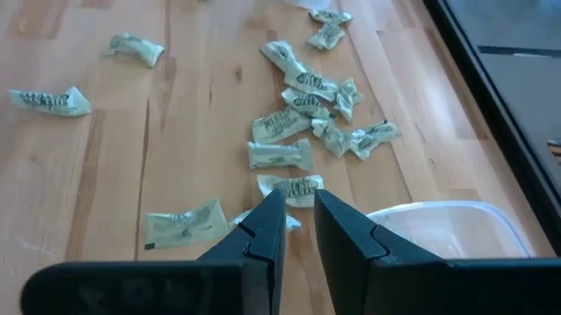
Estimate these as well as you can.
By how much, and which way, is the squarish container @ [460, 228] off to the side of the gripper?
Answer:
Just about 15.1 cm right.
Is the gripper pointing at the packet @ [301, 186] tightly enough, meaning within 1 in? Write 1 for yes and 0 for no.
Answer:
0
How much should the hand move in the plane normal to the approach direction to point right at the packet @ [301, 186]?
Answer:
Move 0.8 cm right and 5.1 cm down.
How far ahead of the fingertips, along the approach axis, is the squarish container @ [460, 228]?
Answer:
About 11.7 cm, forward only.
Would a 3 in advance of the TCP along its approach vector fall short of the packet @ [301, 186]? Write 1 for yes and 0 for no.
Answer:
1
